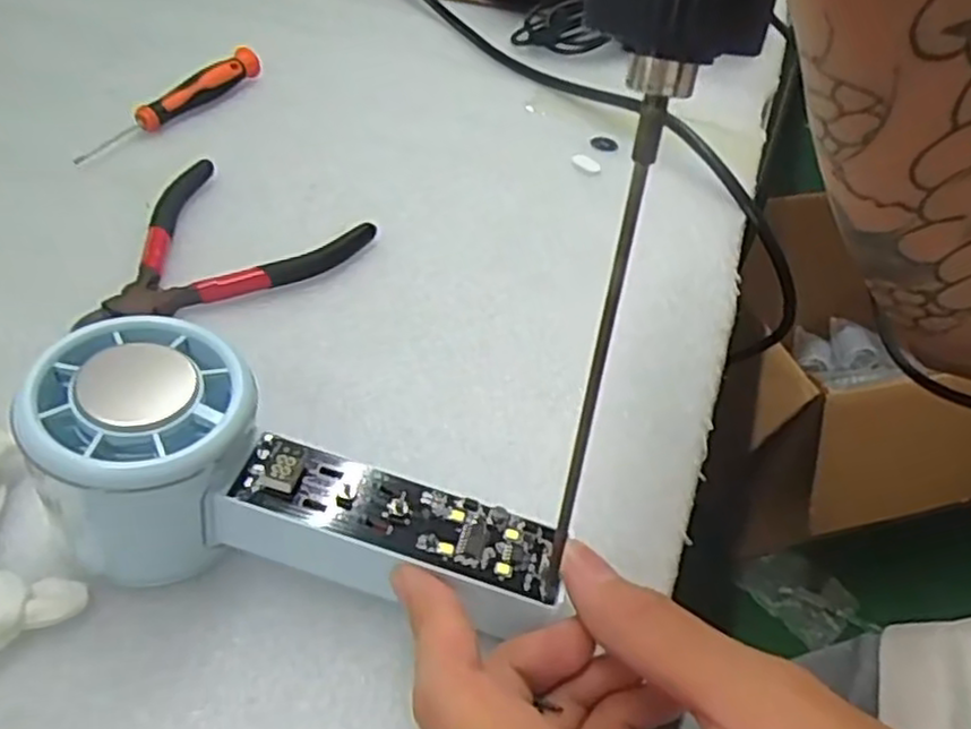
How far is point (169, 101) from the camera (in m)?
0.409
